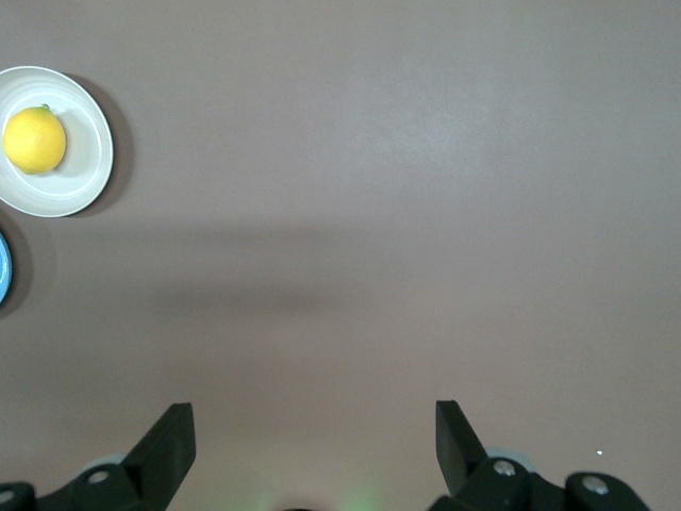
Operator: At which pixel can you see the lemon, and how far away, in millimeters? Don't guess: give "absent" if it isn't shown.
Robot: column 34, row 141, 519 mm
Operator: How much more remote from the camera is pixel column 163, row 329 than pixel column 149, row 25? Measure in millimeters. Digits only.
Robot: 82
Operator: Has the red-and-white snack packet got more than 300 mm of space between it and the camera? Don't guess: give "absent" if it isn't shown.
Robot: absent
